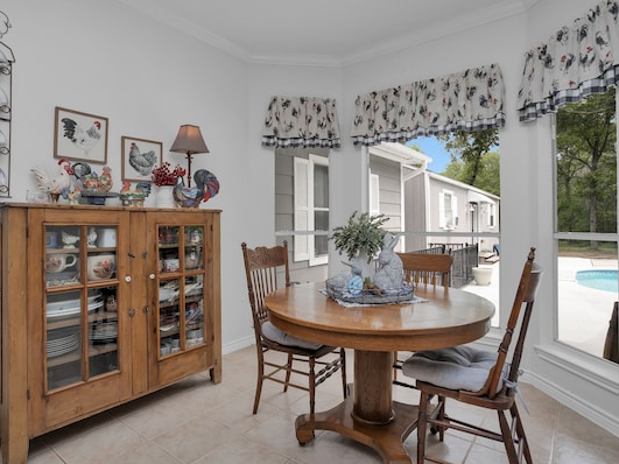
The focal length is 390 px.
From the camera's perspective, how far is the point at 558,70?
252 centimetres

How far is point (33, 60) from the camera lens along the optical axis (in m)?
2.34

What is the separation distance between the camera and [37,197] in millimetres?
2258

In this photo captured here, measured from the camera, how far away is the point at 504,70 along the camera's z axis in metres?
3.06

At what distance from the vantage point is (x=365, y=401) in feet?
6.77

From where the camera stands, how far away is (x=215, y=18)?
318cm

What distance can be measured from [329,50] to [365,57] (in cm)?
36

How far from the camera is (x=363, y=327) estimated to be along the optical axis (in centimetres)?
154

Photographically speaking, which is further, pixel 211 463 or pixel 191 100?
pixel 191 100

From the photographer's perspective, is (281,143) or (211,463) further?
(281,143)

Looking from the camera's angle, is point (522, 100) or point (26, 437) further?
point (522, 100)

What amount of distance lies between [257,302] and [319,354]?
2.36ft

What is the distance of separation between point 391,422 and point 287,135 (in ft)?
8.92

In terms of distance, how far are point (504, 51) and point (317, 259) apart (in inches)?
99.0

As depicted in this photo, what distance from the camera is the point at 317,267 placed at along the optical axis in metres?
4.20

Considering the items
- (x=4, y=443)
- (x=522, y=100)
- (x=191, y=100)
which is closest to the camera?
(x=4, y=443)

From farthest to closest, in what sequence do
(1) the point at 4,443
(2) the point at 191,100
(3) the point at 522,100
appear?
(2) the point at 191,100, (3) the point at 522,100, (1) the point at 4,443

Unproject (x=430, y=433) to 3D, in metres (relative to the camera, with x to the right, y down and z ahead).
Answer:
(0.68, 1.13, 2.19)

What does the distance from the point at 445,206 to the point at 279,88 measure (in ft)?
6.61

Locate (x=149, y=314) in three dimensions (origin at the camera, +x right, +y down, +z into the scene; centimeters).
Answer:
(-102, 53, 247)

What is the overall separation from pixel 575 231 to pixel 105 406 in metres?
3.22

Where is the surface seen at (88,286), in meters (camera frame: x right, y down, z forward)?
(-1.26, 0.31, 2.19)

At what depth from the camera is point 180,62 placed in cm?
325
